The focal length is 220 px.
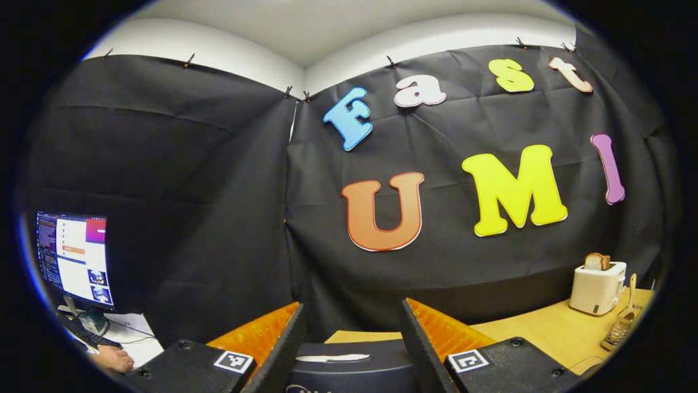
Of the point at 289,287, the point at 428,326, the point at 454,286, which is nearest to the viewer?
the point at 428,326

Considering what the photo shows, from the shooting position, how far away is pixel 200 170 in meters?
0.697

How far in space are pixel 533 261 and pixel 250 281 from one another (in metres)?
0.977

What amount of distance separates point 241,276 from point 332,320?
398mm

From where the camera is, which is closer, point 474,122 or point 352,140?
point 474,122

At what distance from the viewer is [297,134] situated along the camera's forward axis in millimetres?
1037

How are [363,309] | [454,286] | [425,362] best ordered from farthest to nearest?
[363,309]
[454,286]
[425,362]

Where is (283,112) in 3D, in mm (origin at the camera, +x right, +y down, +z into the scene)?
(-349, -511, 1045)

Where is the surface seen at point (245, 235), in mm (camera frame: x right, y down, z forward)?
(-409, 165, 773)

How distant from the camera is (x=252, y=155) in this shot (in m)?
0.880

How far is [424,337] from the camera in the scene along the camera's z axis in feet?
0.276

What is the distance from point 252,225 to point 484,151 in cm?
88.7

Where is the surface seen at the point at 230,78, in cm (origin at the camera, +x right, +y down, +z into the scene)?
(-57.7, -66.2, 78.8)

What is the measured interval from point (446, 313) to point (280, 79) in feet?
6.394

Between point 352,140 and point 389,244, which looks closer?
point 389,244

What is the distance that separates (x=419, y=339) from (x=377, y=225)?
61.9cm

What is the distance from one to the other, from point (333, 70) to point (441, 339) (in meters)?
1.818

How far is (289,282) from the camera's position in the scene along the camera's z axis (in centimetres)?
81.3

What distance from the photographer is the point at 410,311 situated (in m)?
0.118

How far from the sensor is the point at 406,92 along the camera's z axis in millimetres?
773

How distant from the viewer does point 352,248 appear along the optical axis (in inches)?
28.25

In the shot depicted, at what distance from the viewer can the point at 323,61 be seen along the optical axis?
5.172 ft

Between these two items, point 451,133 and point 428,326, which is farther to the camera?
point 451,133
